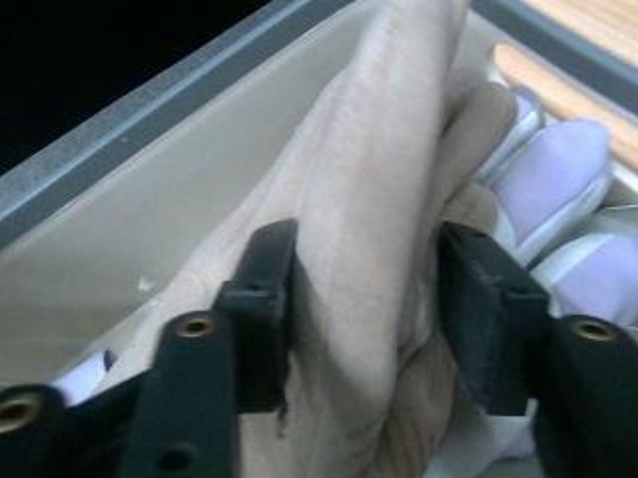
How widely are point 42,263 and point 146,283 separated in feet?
0.154

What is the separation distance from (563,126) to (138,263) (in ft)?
0.581

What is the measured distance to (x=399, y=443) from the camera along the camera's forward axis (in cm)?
8.8

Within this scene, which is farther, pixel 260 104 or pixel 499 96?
pixel 260 104

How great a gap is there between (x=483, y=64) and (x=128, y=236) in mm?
159

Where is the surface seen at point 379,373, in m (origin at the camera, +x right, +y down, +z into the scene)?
(0.011, 0.025, 0.080)

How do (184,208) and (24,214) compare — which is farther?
(184,208)

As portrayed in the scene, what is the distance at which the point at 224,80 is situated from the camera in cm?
16.7

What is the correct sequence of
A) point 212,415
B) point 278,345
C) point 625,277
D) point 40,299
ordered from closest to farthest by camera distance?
1. point 212,415
2. point 278,345
3. point 625,277
4. point 40,299

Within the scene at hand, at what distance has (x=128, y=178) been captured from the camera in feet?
0.562

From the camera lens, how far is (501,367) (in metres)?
0.073

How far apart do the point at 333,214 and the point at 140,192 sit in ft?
0.388

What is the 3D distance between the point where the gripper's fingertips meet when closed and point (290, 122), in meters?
0.101

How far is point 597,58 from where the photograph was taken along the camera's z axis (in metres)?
0.122

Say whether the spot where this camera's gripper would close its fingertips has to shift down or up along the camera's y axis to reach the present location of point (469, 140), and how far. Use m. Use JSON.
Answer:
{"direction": "up", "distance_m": 0.031}

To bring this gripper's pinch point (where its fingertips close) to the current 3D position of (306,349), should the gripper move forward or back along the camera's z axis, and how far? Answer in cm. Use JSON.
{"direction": "back", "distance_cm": 3.0}

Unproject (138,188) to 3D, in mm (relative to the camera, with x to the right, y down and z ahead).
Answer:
(-73, -21, 176)

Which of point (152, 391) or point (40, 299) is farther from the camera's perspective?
point (40, 299)

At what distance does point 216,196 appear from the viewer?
0.651 ft

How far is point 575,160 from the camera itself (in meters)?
0.120

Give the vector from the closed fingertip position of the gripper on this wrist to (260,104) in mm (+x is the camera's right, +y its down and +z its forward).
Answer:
(-34, -62, 67)

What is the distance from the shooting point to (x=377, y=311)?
0.267 ft

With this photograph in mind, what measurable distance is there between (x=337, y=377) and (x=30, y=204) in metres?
0.140

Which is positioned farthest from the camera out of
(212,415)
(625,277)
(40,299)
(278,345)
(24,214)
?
(40,299)

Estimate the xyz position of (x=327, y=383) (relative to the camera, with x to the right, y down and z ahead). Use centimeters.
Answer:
(0.2, 2.7, 8.1)

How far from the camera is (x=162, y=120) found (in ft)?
0.540

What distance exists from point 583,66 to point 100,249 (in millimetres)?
189
